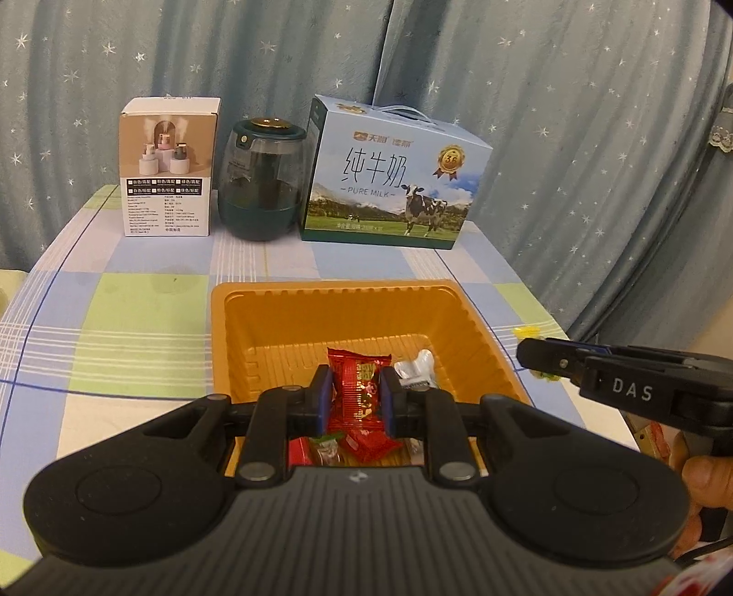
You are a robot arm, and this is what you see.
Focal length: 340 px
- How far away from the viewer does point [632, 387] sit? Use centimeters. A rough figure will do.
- Roughly 10 centimeters
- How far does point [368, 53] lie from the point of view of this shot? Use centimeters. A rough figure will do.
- Roughly 47 centimeters
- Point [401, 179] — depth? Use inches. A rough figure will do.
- Roughly 19 inches
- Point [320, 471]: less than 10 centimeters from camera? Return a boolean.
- True
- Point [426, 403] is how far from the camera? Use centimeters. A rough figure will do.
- Roughly 10 centimeters
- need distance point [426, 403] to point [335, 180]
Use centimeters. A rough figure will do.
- Roughly 42 centimeters
